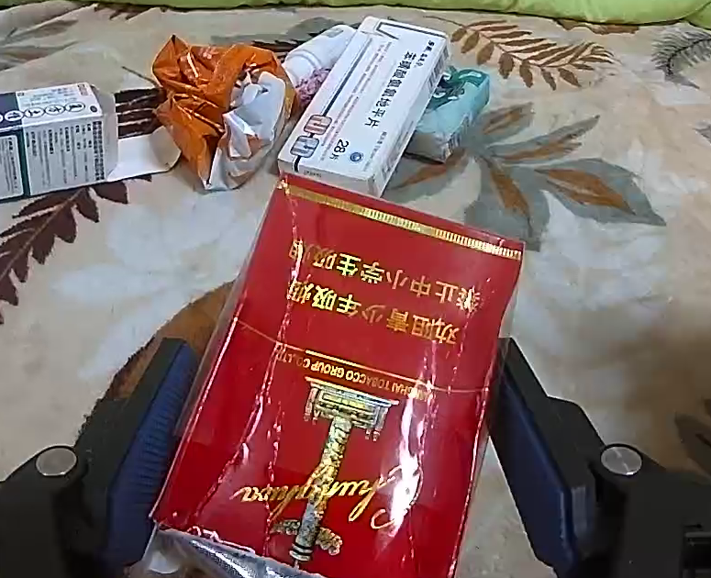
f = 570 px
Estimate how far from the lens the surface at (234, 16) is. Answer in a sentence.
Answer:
It's about 42.9 centimeters away.
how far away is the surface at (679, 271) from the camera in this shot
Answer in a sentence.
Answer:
The depth is 22.2 centimeters.
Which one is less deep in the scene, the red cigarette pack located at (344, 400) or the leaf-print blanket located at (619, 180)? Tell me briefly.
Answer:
Looks like the red cigarette pack.
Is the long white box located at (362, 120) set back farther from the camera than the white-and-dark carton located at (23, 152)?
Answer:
yes
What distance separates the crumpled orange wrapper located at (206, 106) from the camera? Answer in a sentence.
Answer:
I'd estimate 24.0 centimeters.
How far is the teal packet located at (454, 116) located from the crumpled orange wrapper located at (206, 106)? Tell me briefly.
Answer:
12.6 centimeters or so.
